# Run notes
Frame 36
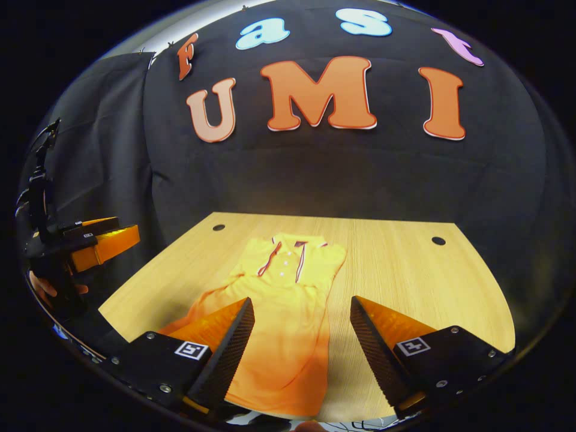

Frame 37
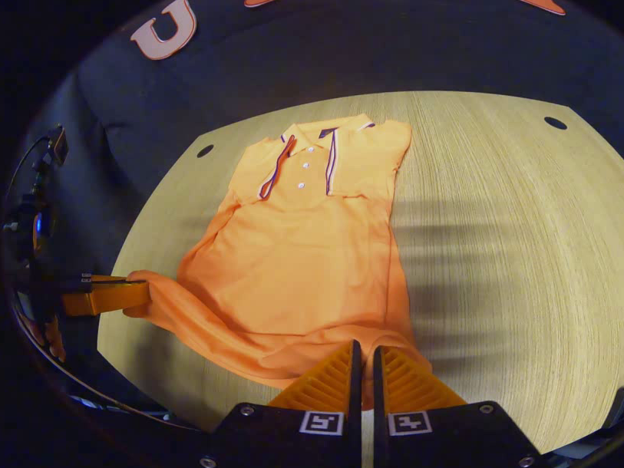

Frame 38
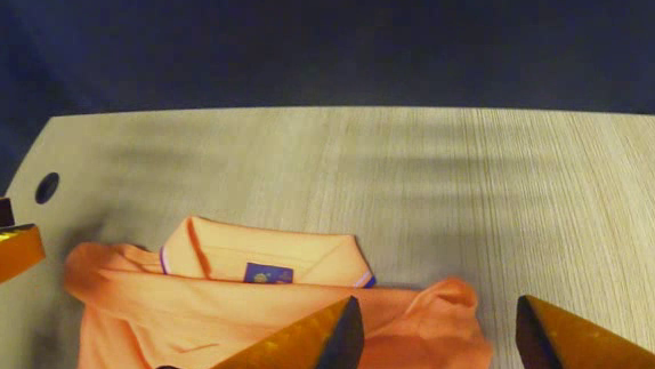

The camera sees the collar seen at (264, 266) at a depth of 0.26 m.
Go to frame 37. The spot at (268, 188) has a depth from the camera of 0.35 m.
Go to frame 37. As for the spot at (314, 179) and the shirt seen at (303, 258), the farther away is the spot at (314, 179).
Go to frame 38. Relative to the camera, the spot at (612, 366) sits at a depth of 0.07 m.
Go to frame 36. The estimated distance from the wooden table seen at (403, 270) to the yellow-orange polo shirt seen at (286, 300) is 0.30 m.
